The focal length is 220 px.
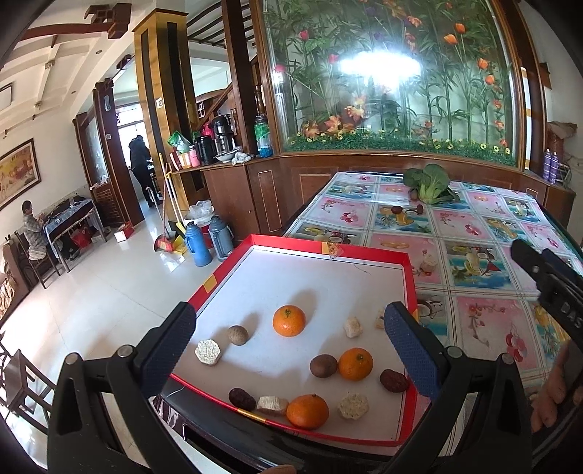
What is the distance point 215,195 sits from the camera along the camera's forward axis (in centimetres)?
166.9

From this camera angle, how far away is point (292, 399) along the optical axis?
165 millimetres

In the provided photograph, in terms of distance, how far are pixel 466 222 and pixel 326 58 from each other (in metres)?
1.319

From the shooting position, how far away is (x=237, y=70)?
1233 mm

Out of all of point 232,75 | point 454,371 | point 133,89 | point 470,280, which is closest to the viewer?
point 454,371

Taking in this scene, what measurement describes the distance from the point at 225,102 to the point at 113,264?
6.731 ft

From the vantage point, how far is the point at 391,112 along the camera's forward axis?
1125mm

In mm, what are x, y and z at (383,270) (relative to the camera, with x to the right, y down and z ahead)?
(138, 45, 309)

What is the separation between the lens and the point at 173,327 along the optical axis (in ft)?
0.255

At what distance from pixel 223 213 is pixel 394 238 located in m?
1.541

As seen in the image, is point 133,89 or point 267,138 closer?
point 267,138

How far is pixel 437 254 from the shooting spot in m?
0.321

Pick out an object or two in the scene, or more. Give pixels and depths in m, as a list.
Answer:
- doorway [140, 164]: 2.985 m
- red tray [410, 288]: 0.246 m

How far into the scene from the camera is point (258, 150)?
1511mm

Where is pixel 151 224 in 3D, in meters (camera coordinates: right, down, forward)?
(-1.974, -0.224, 2.767)

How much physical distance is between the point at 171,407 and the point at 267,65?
5.567 ft

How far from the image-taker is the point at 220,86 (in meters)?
4.304

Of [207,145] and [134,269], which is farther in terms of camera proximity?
[134,269]
